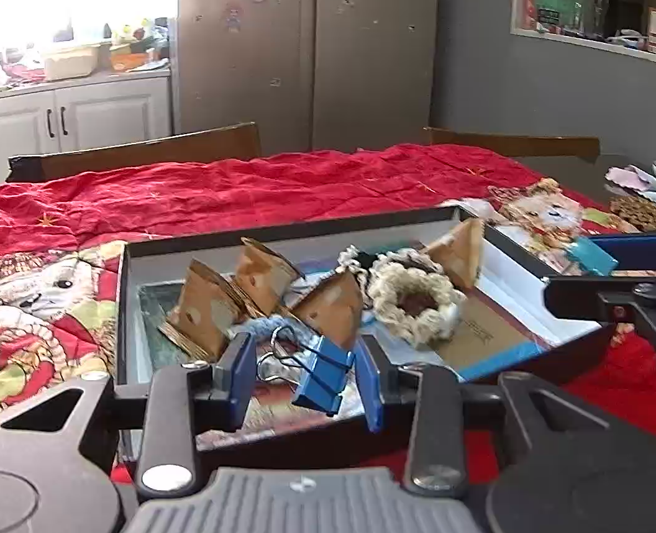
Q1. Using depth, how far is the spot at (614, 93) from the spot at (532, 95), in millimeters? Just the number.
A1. 313

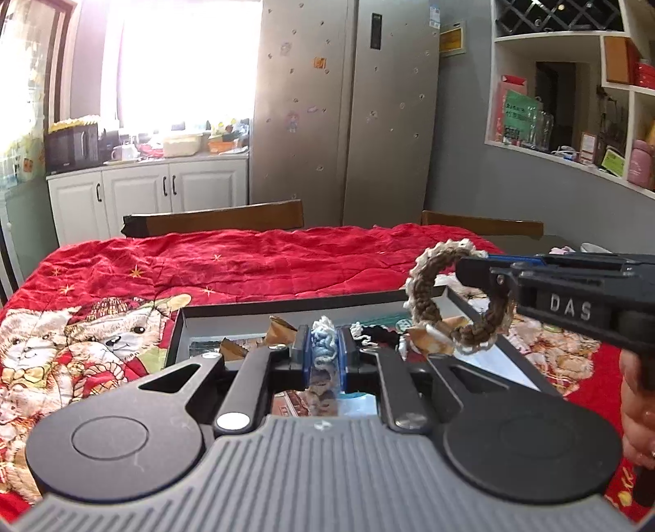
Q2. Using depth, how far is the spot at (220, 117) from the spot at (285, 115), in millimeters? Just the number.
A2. 771

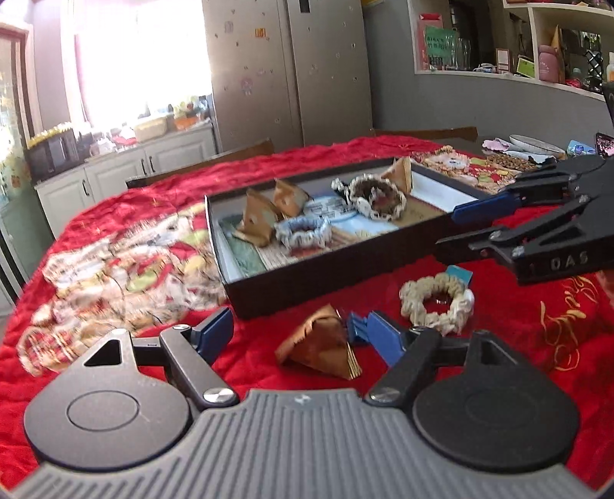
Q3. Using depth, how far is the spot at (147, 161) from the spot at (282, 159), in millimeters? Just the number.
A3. 1356

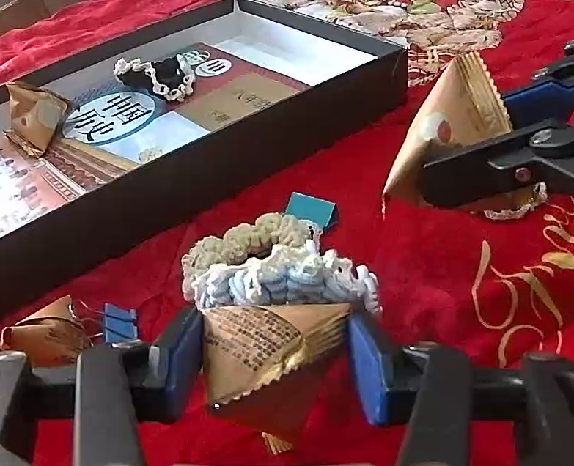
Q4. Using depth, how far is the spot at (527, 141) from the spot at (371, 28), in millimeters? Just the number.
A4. 343

